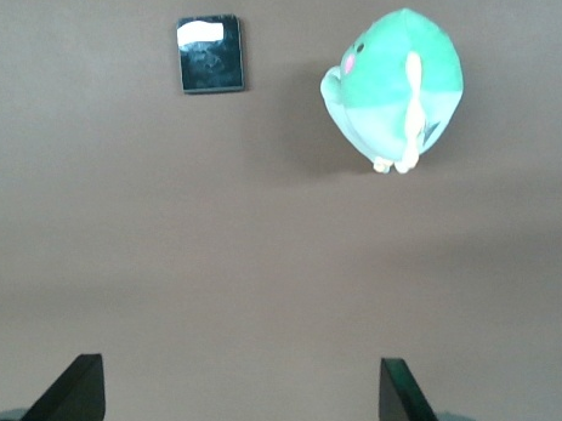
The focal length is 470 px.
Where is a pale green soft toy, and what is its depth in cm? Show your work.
Pixel: (393, 90)
Edge pixels: (351, 47), (442, 131)
Span in the image = sqrt((442 - 351)**2 + (131 - 47)**2) = 124 px
Actual span ~ 10.5 cm
Distance from the camera = focal length * actual span / span in the image = 470 * 10.5 / 124 = 39.8 cm
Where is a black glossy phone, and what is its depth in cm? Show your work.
Pixel: (208, 39)
Edge pixels: (207, 15), (213, 93)
Span in the image = sqrt((213 - 207)**2 + (93 - 15)**2) = 78 px
Actual span ~ 8.8 cm
Distance from the camera = focal length * actual span / span in the image = 470 * 8.8 / 78 = 53.0 cm
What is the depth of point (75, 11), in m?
0.55
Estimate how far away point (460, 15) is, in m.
0.53
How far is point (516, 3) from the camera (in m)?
0.52
